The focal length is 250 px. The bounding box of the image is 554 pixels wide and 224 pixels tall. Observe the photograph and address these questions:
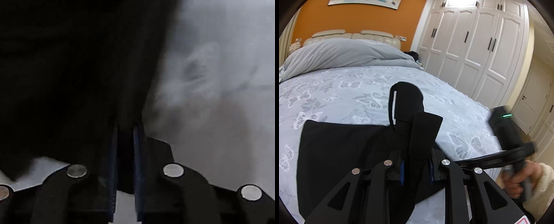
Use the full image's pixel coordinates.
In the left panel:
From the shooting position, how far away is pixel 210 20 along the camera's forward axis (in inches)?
6.55

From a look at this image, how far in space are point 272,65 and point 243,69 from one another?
1.9 centimetres

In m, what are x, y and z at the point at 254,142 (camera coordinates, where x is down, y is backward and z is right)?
(0.020, -0.134, 0.067)

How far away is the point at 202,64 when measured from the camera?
16.5cm

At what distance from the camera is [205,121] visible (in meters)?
0.157

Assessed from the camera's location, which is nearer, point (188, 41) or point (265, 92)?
point (265, 92)

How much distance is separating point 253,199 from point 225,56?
0.348 ft

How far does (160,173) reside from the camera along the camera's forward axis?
8.7 cm

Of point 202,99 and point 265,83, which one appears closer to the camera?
point 265,83

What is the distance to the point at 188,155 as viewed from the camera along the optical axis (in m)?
0.159

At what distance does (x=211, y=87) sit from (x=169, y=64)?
0.040 meters

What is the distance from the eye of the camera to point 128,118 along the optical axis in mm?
127

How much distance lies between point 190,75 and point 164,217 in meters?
0.113

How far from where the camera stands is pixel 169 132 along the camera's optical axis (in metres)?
0.171

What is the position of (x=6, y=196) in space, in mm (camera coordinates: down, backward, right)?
(29, -72, -41)

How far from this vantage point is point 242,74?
14.6cm

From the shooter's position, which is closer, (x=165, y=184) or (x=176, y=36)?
(x=165, y=184)
